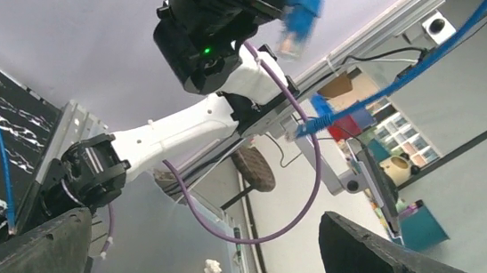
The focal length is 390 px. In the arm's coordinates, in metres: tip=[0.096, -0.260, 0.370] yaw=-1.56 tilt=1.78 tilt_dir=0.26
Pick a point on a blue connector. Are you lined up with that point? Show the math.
Blue connector: pixel (304, 3)
Spot straight below the gripper: below the picture
Error right in the picture: about -0.025 m
Error up in the picture: about 0.054 m
Picture right, in the arm's axes = (cos(yaw), sin(yaw)) = (cos(-1.56), sin(-1.56)) = (0.011, -1.000)
Picture up, in the arm's axes = (-sin(yaw), cos(yaw)) = (1.000, 0.011)
Move = error right * picture right + error up * picture up = -0.025 * (0.011, -1.000) + 0.054 * (1.000, 0.011) = (0.054, 0.026) m
New position = tip + move = (0.096, -0.260) + (0.054, 0.026) = (0.150, -0.234) m
Length of the move = sqrt(0.054^2 + 0.026^2) = 0.060 m
Lined up (within 0.02 m)? 0.060 >= 0.02, so no
